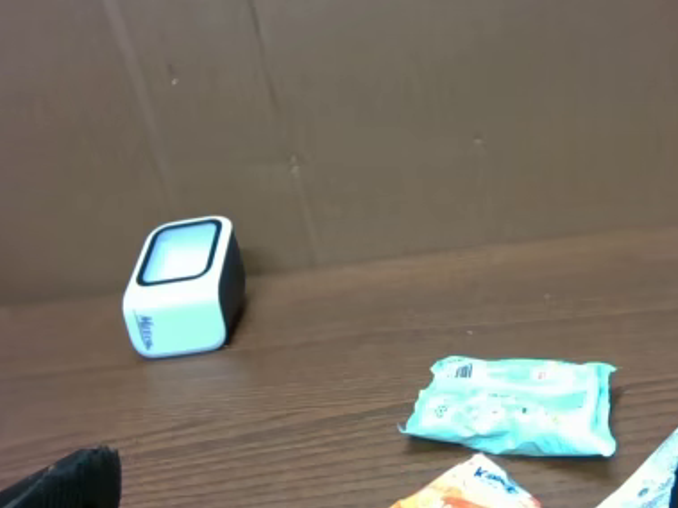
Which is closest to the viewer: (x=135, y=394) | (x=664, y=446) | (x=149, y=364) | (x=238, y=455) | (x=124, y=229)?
(x=664, y=446)

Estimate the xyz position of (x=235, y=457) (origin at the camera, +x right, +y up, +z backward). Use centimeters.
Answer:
(-6.9, -13.7, -39.7)

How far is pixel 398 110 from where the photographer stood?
1.962ft

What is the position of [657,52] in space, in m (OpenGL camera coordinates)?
(0.305, 0.193, -0.531)

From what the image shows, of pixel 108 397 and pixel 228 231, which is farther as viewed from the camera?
pixel 228 231

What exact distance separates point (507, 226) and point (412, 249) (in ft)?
0.36

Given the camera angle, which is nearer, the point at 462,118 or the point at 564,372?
the point at 564,372

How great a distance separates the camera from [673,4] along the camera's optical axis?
0.51 m

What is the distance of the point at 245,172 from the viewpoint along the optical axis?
65.3cm

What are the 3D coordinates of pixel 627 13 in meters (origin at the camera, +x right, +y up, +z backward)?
(0.270, 0.226, -0.523)

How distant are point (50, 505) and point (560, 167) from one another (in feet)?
1.94

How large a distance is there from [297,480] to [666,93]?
1.614ft

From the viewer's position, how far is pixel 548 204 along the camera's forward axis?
60.8cm

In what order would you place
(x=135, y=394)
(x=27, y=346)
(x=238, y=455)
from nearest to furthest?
(x=238, y=455) < (x=135, y=394) < (x=27, y=346)

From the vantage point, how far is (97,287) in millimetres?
744

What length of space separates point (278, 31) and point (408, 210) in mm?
225

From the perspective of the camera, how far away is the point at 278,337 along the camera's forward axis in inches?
21.19

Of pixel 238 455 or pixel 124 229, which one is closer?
pixel 238 455

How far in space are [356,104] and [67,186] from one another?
0.35 m

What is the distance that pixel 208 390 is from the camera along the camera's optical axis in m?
0.48

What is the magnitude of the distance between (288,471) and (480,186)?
370 millimetres

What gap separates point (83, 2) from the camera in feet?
2.00

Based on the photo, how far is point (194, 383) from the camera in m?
0.49
